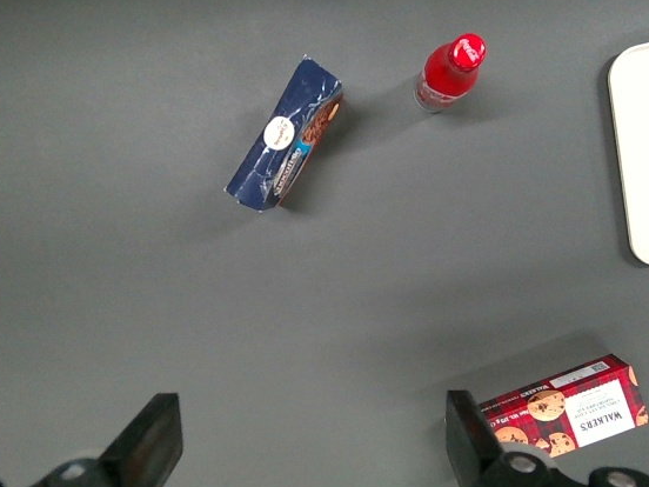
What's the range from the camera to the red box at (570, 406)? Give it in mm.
About 528 millimetres.
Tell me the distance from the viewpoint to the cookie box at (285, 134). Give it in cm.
Around 45.7 centimetres.
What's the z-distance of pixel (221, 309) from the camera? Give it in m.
It's roughly 0.595 metres from the lens.
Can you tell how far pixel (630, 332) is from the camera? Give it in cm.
That's 56.7 centimetres.
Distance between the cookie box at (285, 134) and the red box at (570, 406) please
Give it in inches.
17.9 inches
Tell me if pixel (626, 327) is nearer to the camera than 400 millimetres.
no
